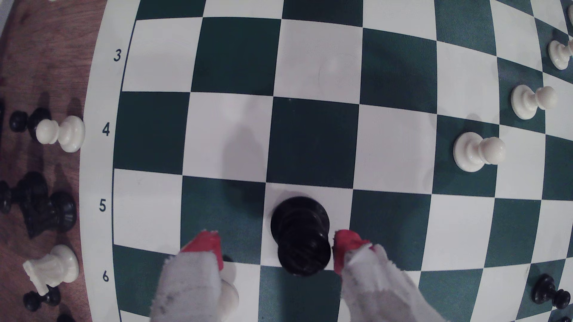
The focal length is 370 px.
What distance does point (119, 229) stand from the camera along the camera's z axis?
6.04 inches

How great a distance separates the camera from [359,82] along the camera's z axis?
155 millimetres

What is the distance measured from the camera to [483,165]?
152 mm

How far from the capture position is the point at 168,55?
152mm

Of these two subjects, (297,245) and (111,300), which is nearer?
(297,245)

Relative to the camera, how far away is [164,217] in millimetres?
154

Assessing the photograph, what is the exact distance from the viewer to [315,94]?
0.507ft

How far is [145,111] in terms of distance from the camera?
15.2cm

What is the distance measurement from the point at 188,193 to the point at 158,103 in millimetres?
43

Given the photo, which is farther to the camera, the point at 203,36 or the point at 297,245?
the point at 203,36

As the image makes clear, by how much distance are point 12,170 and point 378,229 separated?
210mm

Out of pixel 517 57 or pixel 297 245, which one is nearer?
pixel 297 245

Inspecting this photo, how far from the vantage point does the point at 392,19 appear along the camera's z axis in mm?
155

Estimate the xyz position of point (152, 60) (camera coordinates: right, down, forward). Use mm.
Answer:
(-69, -51, 152)

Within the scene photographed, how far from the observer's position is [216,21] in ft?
0.50

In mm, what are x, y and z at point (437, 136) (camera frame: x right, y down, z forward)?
(62, -15, 157)

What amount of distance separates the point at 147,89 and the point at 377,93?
0.341 feet

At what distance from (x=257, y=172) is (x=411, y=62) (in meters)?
0.09

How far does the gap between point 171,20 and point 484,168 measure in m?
0.17

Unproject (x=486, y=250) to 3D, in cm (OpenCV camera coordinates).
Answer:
(9.3, 4.1, 15.9)

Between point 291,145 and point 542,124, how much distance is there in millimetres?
137
